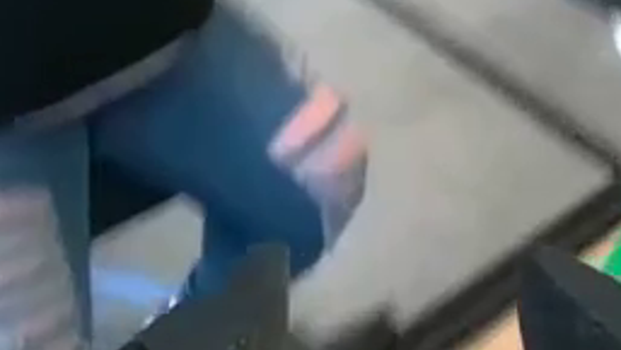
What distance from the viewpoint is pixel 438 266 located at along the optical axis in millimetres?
1434

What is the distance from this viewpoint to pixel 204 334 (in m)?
0.077

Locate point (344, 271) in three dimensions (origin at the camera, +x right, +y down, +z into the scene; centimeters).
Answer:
(6.2, 17.0, 140.4)

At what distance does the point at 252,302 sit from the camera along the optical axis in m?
0.085

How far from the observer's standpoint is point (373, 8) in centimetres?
206.1

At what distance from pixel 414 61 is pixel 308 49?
0.260m

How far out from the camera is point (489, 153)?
1.682 meters

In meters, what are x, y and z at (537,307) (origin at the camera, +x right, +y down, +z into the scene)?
(0.028, 0.016, 0.098)

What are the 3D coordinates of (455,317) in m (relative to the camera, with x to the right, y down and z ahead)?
(0.069, 0.067, 0.372)

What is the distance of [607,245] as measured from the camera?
0.424 m

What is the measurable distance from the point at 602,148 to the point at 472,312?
147.5cm

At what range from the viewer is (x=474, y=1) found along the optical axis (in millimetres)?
2150

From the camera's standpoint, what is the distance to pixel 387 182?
1581 mm

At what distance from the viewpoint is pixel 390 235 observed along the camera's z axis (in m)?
1.477
